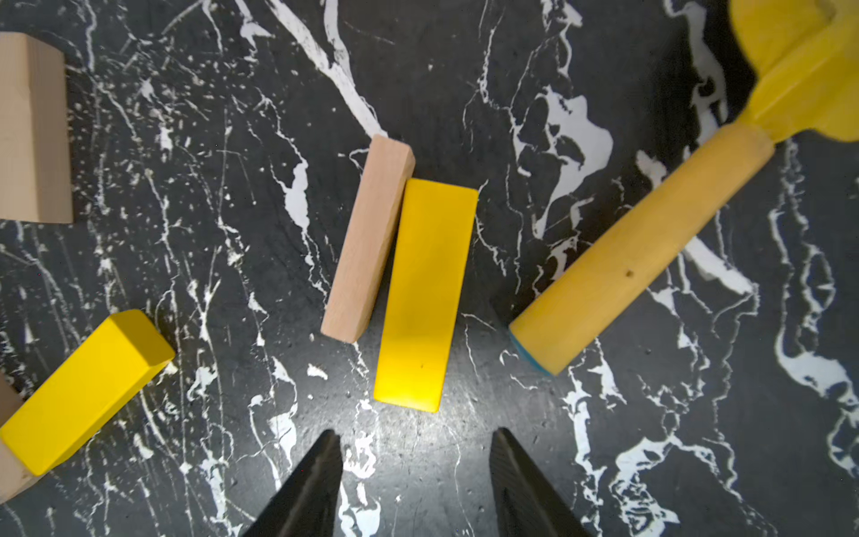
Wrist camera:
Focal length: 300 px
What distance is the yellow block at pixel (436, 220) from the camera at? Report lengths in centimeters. 12.0 centimeters
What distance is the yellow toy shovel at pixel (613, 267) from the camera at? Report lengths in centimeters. 10.7 centimeters
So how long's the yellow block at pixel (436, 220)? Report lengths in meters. 0.090 meters
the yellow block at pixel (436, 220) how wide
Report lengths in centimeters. 2.9 centimeters
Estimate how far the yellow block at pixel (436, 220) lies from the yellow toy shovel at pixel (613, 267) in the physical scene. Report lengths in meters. 0.066 meters
